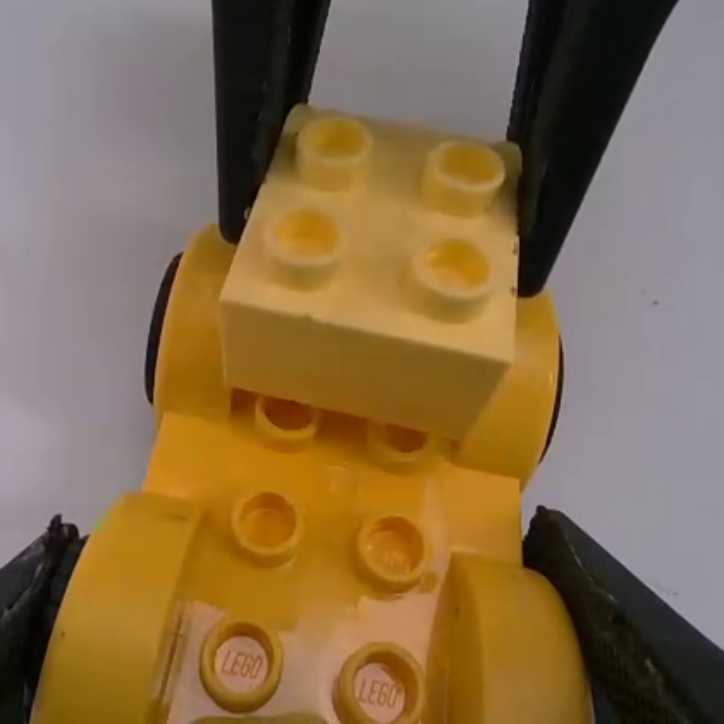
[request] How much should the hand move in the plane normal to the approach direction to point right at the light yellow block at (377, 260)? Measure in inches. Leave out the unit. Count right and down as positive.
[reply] 0.5, -1.7
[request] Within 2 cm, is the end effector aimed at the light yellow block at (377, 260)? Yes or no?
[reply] no
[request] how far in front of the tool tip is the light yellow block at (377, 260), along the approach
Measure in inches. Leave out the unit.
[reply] 0.2
